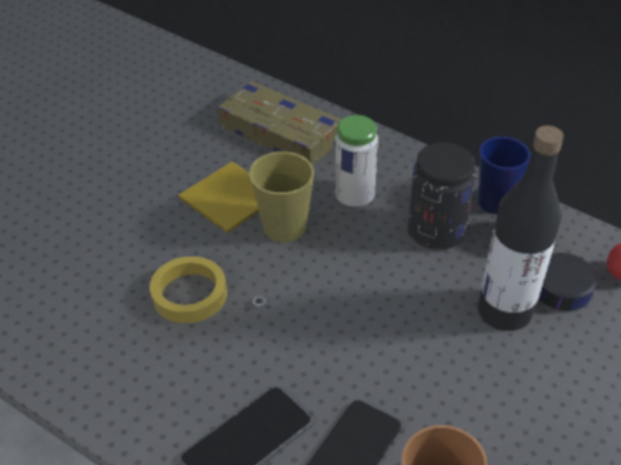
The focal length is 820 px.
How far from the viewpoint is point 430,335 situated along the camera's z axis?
42.33 inches

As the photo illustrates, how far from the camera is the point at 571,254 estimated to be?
112.8 cm

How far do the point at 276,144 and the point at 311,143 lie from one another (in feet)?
0.219

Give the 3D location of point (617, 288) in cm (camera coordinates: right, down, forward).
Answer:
(43.4, 7.9, 112.8)

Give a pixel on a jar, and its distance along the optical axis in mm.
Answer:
[356,160], 1182 mm

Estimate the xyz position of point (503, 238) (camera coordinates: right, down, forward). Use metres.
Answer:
(0.233, 0.007, 0.978)

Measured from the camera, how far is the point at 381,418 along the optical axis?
97.7cm

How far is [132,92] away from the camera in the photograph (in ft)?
4.801

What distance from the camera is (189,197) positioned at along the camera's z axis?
126.2cm

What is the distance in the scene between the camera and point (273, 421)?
97.8cm

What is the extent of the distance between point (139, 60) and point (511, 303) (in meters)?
0.848

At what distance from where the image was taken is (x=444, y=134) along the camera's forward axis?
5.491ft

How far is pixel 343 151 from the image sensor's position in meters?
1.180

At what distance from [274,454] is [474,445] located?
24.4 cm
